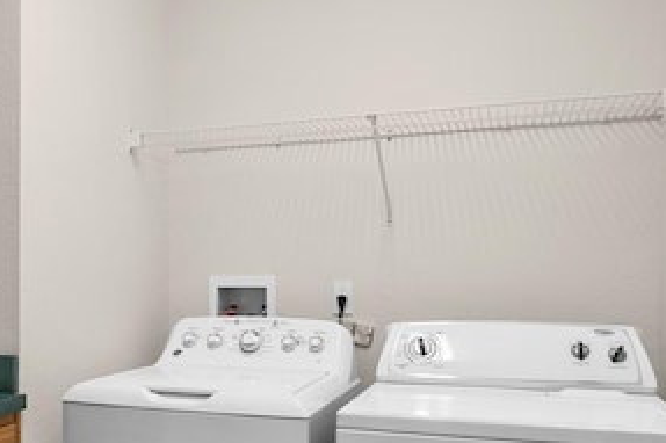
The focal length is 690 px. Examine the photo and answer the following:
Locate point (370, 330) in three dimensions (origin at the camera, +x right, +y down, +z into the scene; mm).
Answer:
(118, 384, 2418)

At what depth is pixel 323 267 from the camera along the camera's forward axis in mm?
2501

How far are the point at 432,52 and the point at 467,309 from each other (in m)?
0.88

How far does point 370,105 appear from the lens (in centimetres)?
253

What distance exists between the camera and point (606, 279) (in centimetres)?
230

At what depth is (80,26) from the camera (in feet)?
6.98

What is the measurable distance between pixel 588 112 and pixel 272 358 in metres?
1.25

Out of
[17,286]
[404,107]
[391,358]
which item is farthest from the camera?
[404,107]

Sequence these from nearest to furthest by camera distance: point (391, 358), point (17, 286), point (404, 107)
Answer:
point (17, 286) < point (391, 358) < point (404, 107)

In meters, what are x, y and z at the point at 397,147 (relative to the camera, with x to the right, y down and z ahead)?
(0.21, -0.25, 2.49)

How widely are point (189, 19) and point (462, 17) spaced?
103cm

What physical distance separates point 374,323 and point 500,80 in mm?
908

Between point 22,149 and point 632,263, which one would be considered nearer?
point 22,149

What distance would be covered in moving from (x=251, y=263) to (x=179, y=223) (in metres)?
0.34

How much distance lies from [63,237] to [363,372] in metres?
1.11

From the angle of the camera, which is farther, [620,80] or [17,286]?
[620,80]

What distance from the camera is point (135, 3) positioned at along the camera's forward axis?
8.23ft

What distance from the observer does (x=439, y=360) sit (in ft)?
6.83

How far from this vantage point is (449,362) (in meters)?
2.07

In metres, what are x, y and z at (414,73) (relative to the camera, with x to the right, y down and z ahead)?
(0.26, -0.50, 2.50)

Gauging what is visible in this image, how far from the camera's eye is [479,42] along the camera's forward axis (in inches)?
97.1

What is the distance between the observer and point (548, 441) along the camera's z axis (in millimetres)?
1496

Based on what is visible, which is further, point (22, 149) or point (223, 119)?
point (223, 119)
